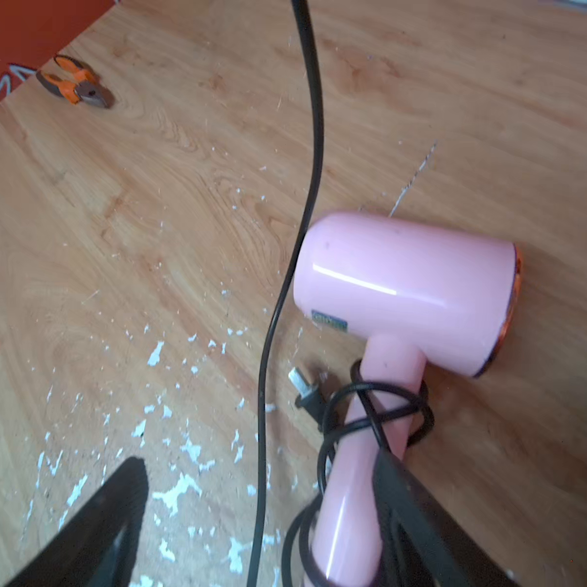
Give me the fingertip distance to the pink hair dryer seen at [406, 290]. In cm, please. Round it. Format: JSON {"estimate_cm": 15}
